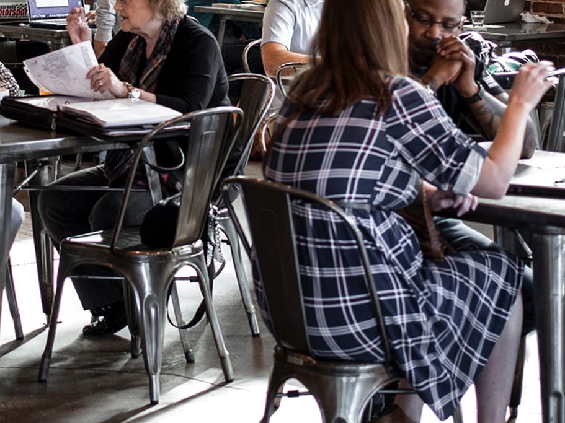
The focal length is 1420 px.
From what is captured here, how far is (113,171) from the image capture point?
4368 millimetres

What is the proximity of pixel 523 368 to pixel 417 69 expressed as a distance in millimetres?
1041

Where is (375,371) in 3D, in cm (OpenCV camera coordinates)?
(19, 33, 292)

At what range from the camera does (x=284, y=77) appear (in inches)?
210

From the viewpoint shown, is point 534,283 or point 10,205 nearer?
point 534,283

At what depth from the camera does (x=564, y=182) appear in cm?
319

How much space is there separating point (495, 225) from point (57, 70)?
1.60 metres

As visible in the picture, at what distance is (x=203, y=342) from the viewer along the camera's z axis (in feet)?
14.9

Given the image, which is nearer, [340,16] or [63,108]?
[340,16]

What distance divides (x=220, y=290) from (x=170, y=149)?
1.08m

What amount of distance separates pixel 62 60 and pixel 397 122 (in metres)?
1.66

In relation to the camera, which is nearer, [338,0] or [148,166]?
[338,0]

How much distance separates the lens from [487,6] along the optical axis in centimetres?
734

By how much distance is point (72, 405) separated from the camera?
3.91 meters

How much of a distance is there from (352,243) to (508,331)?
1.75ft

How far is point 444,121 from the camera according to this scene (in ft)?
9.45

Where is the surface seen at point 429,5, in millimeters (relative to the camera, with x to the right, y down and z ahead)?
(362, -509, 3497)

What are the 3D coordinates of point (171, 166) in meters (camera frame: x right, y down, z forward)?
(-0.33, -0.13, 4.29)

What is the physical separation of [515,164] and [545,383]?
0.47 meters

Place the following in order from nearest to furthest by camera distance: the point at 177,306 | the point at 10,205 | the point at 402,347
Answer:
the point at 402,347 < the point at 10,205 < the point at 177,306

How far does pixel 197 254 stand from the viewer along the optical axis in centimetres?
403

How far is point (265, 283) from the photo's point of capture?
9.85 ft

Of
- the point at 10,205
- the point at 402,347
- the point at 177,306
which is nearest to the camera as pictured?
the point at 402,347
